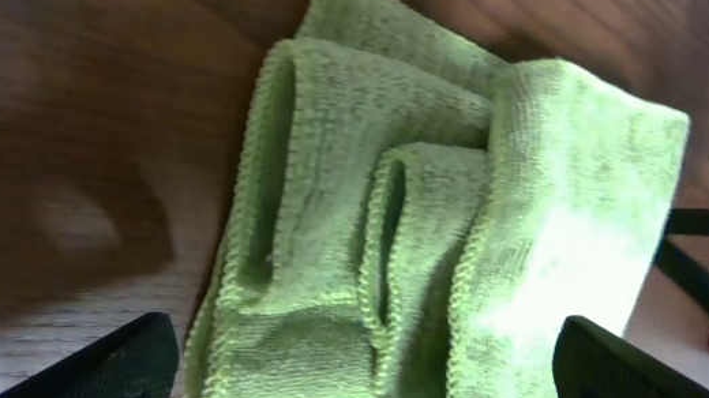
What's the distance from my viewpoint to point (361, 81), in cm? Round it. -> 11 cm or so.
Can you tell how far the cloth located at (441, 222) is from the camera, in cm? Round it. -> Looks like 12 cm.
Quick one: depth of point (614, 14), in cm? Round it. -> The camera is 19 cm from point (614, 14).
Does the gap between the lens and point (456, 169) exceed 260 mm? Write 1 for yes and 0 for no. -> 0
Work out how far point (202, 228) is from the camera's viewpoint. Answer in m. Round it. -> The camera is 0.12 m from point (202, 228).
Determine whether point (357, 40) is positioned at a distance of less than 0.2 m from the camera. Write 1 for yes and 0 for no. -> 1
